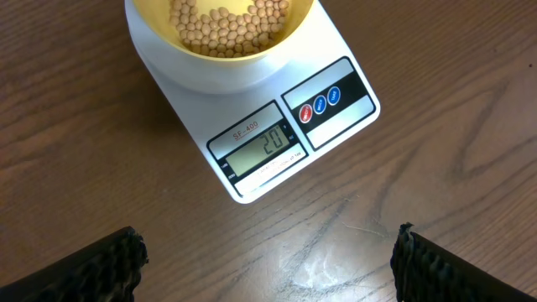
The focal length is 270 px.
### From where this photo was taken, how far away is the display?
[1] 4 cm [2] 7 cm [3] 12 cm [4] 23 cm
4

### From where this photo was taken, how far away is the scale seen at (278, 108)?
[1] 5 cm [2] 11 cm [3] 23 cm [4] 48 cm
3

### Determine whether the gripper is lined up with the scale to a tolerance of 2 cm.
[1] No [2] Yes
2

